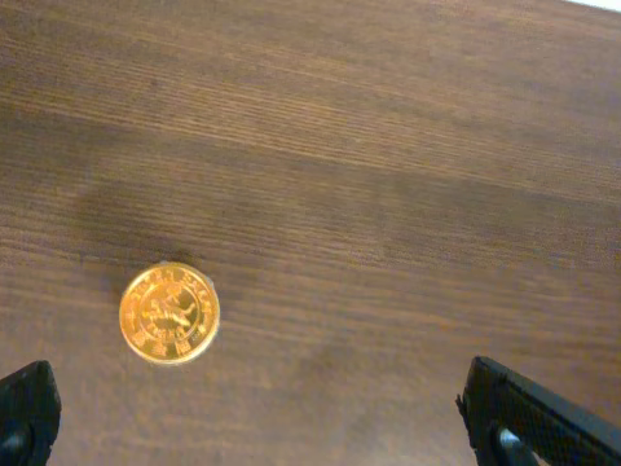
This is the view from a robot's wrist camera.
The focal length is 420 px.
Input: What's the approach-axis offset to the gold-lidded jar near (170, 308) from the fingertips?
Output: 6.8 cm
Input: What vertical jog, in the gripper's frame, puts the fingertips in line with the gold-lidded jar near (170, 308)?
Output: down by 2.9 cm
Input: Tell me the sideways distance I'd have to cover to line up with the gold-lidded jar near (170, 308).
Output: left by 3.8 cm
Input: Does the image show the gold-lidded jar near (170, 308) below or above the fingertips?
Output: above
